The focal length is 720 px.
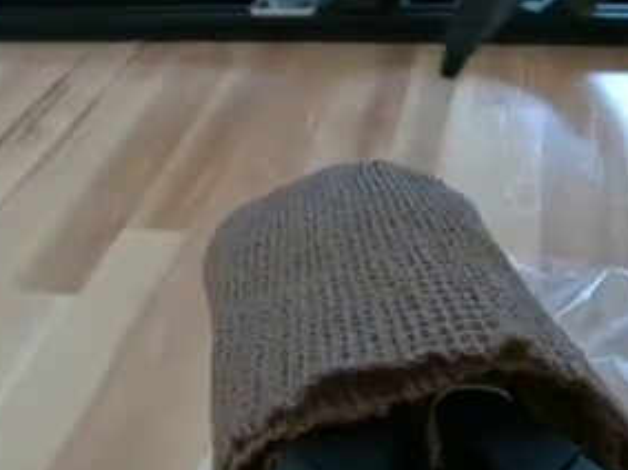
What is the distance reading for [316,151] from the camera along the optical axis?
434 millimetres

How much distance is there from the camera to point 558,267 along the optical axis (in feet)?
1.102

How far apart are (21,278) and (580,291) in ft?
0.909

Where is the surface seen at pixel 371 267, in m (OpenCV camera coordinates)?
(0.010, 0.005, 0.118)

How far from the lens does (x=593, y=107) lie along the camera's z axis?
0.440m

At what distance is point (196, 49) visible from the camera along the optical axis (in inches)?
22.19

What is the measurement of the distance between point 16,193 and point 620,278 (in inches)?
13.40

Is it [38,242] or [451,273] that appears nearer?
[451,273]

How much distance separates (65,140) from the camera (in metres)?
0.478

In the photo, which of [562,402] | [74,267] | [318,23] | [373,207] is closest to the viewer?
[562,402]

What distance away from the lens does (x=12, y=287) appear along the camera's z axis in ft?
1.208

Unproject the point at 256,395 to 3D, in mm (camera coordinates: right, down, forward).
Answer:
(-8, 22, 96)

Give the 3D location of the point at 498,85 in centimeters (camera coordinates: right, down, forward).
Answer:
(12.0, -9.7, 47.2)

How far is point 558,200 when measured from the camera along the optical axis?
0.373 meters

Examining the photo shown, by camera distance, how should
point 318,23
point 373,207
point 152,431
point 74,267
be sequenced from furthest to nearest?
point 318,23
point 74,267
point 152,431
point 373,207

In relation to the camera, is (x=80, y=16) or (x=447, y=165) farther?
(x=80, y=16)

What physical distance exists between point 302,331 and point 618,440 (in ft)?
0.156

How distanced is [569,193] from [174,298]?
0.211 metres

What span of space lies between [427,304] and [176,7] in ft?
1.783

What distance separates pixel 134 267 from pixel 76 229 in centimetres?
5.4

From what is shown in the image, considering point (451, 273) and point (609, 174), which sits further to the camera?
point (609, 174)

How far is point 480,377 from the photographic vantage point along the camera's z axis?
9.4cm

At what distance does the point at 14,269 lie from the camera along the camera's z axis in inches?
14.93
